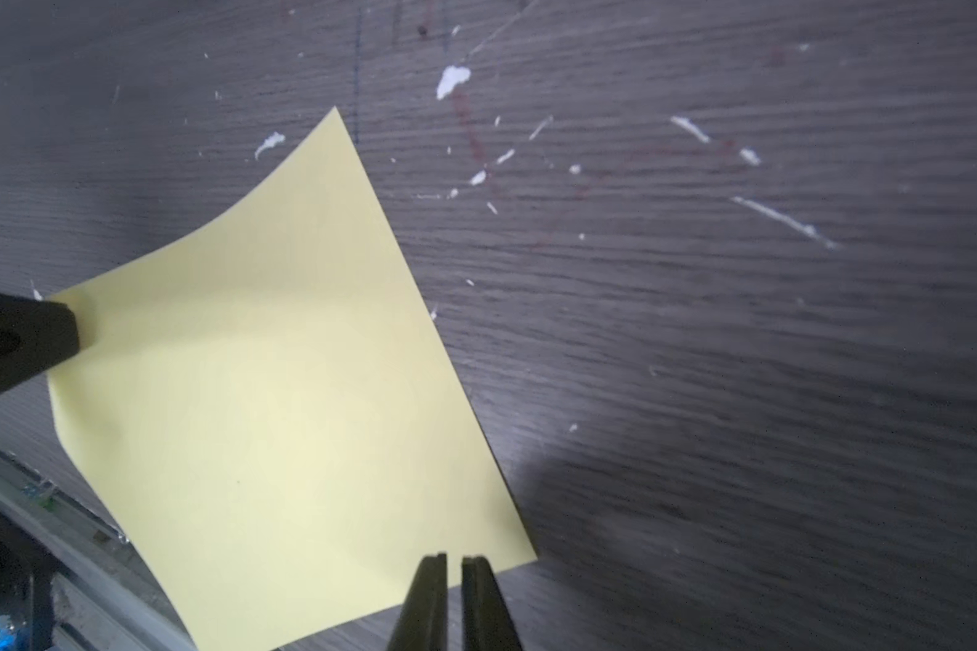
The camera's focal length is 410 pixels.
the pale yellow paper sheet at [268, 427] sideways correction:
6.6 centimetres to the left
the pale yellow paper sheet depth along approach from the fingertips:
4.8 centimetres
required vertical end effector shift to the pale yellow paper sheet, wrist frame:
0.2 centimetres up
